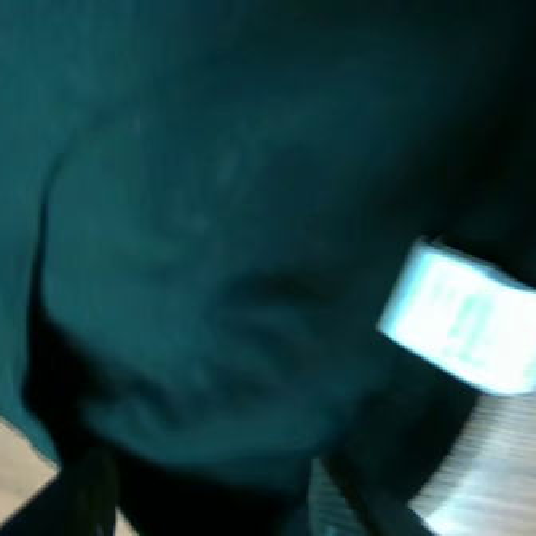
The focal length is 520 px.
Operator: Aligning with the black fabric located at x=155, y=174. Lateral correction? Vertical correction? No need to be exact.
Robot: Left by 2 centimeters, then up by 3 centimeters
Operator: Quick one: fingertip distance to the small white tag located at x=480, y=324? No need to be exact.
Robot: Around 10 centimeters
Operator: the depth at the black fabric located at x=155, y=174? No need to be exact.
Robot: Around 17 centimeters
